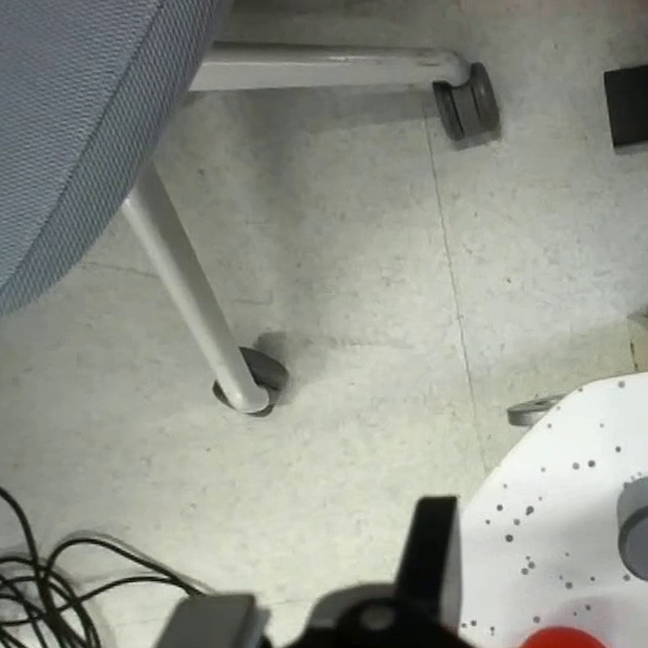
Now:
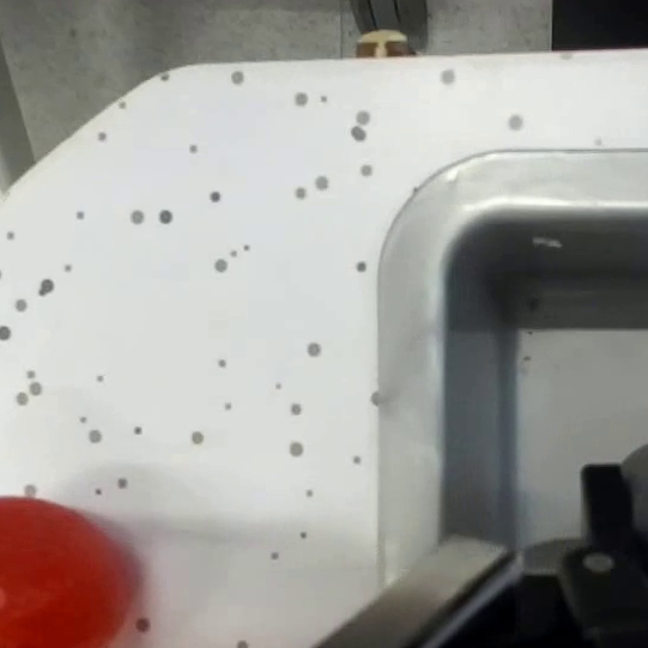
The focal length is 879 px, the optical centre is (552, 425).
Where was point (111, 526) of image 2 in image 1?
[584, 630]
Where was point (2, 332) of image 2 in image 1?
[507, 538]
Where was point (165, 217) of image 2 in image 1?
[591, 464]
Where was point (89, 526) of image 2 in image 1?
[586, 635]
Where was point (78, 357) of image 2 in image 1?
[552, 544]
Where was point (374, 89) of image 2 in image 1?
out of view
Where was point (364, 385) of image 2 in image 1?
out of view
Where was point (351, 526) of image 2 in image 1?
out of view
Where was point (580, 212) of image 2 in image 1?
out of view
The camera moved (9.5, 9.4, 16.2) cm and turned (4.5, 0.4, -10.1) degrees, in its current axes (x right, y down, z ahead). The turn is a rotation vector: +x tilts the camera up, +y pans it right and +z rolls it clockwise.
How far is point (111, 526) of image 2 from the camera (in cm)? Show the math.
Same point in image 1: (584, 630)
Lens distortion: small
Without the rotation = (584, 630) rotated by (-4.5, -0.4, 10.1) degrees = (535, 706)
Disparity in x = 535 - 111 = 424 px
Pixels from centre = 535 - 552 = -17 px
Depth = (focal length * move right - pixels from centre * move ahead) / disparity = (879 * 9.5 - (-17) * 16.2) / 424 = (8350.5 - (-275.4)) / 424 = 8625.9 / 424 = 20.3 cm
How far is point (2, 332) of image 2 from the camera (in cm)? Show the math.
Same point in image 1: (507, 538)
Lens distortion: small
Without the rotation = (507, 538) rotated by (-4.5, -0.4, 10.1) degrees = (475, 598)
Disparity in x = 475 - 2 = 473 px
Pixels from centre = 475 - 552 = -77 px
Depth = (focal length * move right - pixels from centre * move ahead) / disparity = (879 * 9.5 - (-77) * 16.2) / 473 = (8350.5 - (-1247.4)) / 473 = 9597.9 / 473 = 20.3 cm
